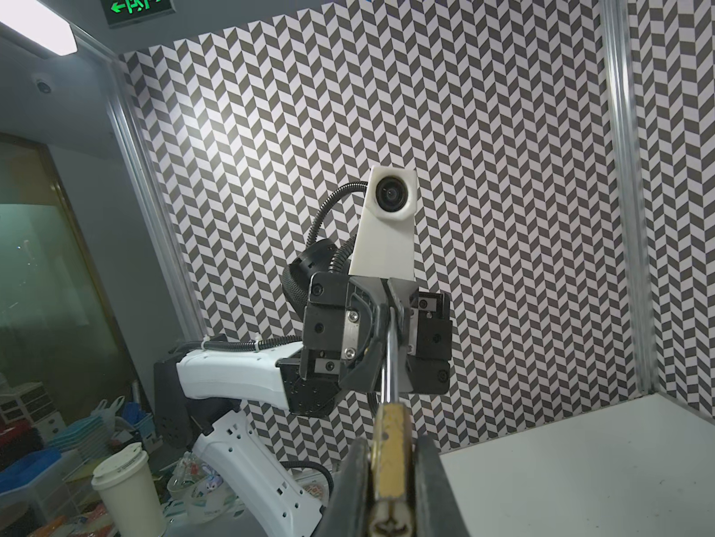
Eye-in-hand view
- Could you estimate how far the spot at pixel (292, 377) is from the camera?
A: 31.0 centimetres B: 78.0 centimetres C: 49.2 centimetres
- A: 31.0 centimetres
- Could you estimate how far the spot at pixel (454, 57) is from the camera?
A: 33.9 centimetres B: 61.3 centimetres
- B: 61.3 centimetres
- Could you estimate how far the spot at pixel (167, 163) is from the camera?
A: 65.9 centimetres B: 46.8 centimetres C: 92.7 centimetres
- A: 65.9 centimetres
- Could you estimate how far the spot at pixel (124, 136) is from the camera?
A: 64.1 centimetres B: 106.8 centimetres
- A: 64.1 centimetres
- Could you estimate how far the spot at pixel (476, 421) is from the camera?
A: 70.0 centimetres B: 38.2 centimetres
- A: 70.0 centimetres
